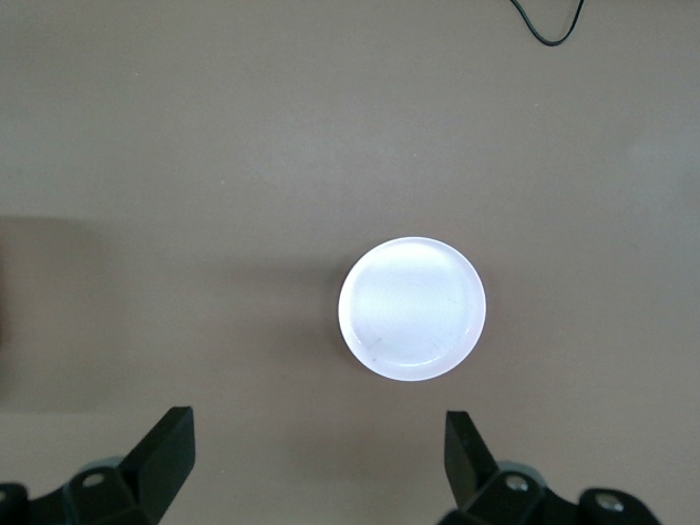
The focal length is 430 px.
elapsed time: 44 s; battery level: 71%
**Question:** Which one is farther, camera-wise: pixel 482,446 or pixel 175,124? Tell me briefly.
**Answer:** Pixel 175,124, I'd say.

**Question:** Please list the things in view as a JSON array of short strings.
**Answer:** ["round white plate", "dark cable", "two black gripper fingers", "greyish-beige surface"]

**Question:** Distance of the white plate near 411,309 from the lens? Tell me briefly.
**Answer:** Roughly 21.7 inches from the viewpoint.

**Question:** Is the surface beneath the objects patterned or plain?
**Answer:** The surface is a plain greyish-beige with no printed pattern, apart from soft shadows and a few tiny specks.

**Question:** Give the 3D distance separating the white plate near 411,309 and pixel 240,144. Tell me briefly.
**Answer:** 11.7 inches

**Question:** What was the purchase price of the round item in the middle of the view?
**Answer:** The photo cannot show its price.

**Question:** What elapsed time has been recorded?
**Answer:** The recorded elapsed time is 44 s.

